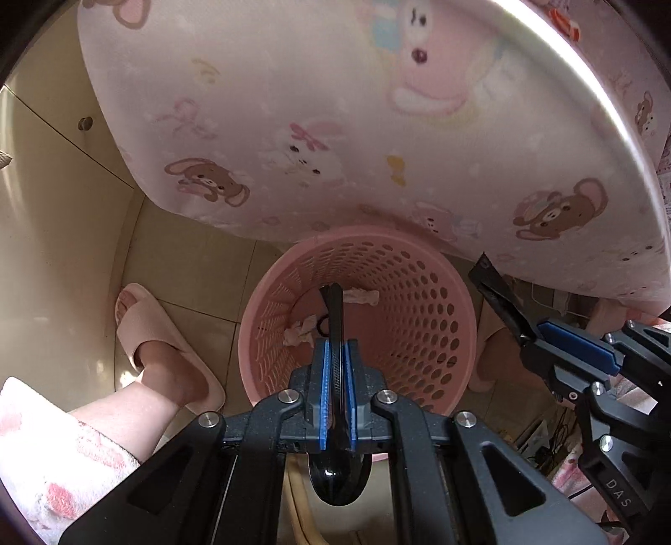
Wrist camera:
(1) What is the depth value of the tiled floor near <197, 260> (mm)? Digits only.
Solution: 404
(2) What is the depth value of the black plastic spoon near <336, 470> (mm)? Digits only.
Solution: 83
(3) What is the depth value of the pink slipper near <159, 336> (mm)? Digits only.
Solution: 333
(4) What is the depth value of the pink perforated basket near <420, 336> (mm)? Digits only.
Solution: 350
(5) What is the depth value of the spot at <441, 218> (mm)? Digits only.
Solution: 183
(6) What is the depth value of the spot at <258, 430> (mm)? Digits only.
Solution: 63
